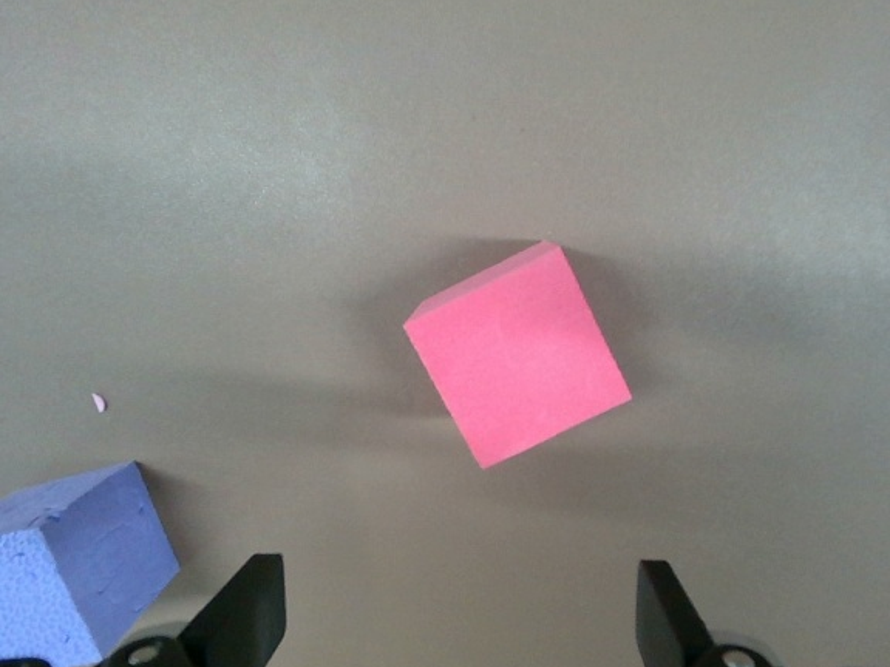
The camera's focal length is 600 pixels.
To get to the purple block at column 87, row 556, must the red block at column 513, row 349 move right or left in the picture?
left
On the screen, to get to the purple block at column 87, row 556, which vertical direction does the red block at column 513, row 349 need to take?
down
